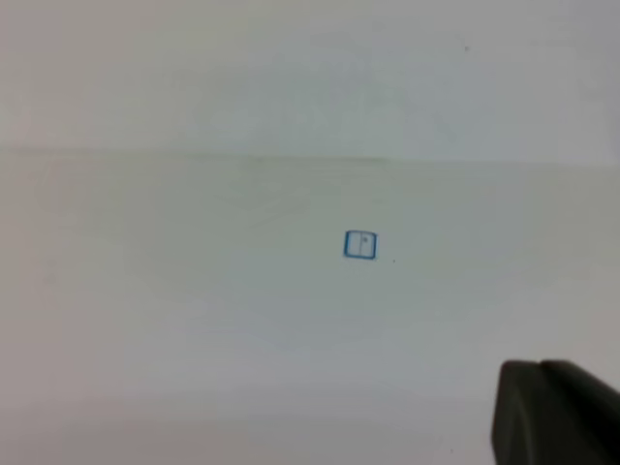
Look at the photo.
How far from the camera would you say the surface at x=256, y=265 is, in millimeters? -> 422 mm.
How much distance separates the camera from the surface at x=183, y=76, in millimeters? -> 537 mm.
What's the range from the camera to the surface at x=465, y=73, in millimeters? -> 527 mm.
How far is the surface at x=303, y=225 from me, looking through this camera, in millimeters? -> 475 mm.
